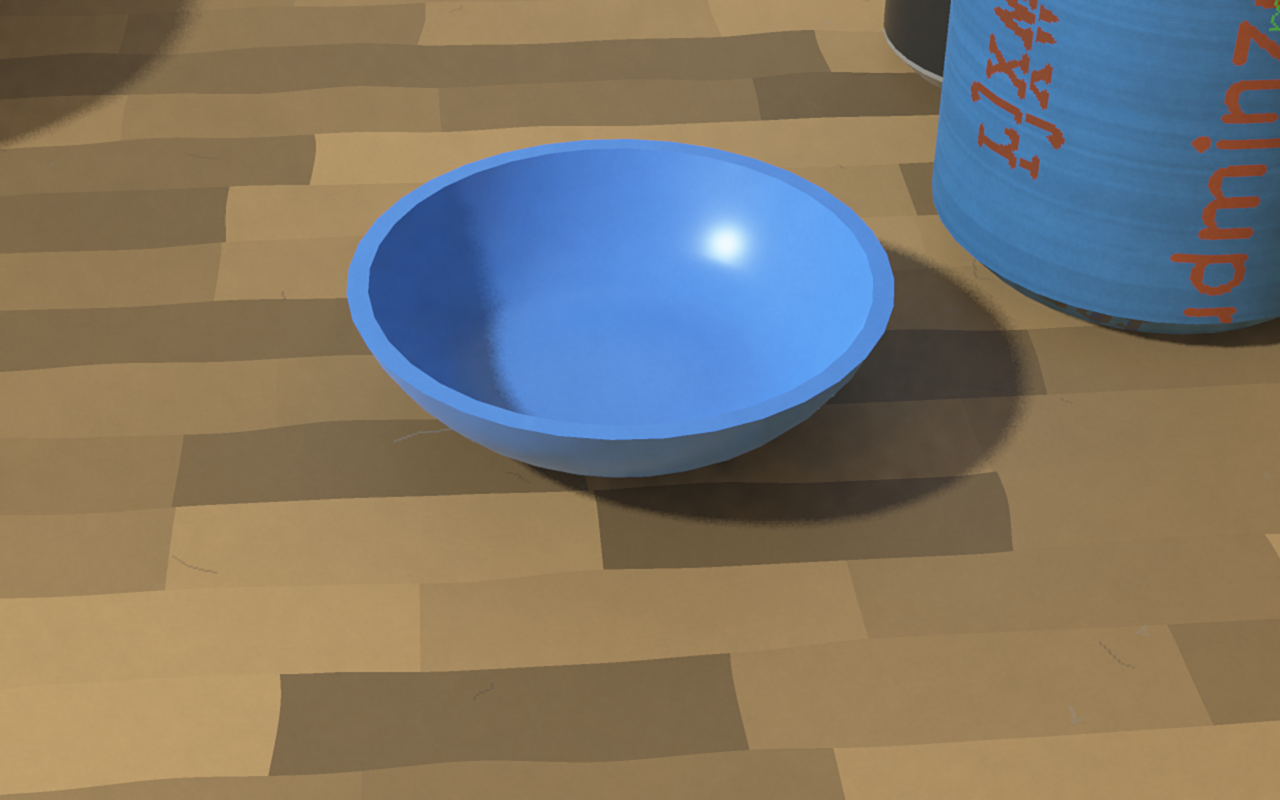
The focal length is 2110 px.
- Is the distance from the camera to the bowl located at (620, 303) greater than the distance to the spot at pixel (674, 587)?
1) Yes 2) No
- 1
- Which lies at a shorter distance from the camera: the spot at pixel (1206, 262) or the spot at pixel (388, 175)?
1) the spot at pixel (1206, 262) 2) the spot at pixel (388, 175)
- 1
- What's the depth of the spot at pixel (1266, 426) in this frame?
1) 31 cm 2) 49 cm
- 1
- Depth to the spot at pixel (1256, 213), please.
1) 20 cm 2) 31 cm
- 2
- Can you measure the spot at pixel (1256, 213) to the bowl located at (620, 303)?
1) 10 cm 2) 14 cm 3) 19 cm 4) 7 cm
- 1
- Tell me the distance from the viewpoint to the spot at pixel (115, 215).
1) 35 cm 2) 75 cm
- 1
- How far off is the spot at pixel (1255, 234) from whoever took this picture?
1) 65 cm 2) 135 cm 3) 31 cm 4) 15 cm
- 3
